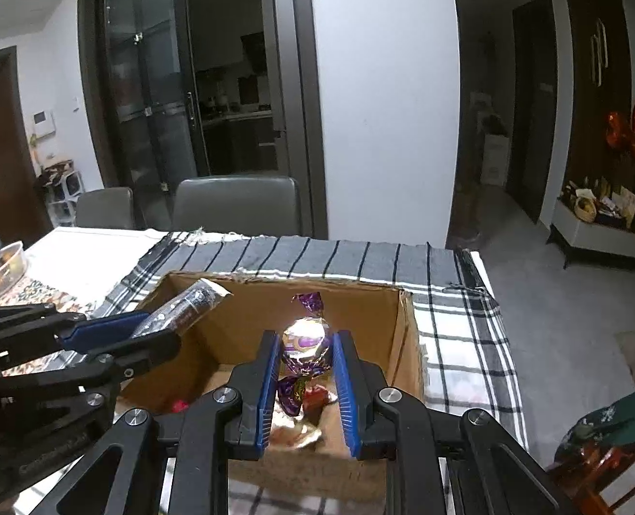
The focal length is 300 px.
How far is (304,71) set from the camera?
1.09m

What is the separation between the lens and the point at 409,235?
1.41 meters

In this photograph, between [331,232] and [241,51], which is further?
[241,51]

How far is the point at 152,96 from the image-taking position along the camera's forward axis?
137.4 centimetres

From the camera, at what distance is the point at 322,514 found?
7.82 inches

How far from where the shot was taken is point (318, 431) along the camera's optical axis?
26.4cm

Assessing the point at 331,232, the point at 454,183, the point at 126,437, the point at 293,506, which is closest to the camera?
the point at 126,437

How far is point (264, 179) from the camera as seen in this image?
26.99 inches

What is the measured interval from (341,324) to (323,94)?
3.760ft

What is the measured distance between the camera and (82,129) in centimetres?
144.3

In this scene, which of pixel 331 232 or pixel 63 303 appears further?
pixel 331 232

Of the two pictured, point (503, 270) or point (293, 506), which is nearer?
point (293, 506)

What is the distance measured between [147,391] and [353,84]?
1.24 metres

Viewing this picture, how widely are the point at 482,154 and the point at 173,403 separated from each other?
355.0cm

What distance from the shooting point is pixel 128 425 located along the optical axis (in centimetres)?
5.9

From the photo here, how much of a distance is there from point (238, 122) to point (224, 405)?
364.6 cm

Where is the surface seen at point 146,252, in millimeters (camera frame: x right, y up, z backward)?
(-408, 13, -629)

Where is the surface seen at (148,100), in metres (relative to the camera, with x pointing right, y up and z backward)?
(-1.005, 0.950, -1.396)

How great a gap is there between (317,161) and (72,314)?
128.7 centimetres

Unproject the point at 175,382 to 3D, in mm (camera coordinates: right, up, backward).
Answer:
(-154, -136, -278)

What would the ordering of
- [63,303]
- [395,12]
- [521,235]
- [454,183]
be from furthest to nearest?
1. [521,235]
2. [454,183]
3. [395,12]
4. [63,303]

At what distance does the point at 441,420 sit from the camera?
0.226 feet

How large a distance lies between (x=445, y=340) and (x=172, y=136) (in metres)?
1.75
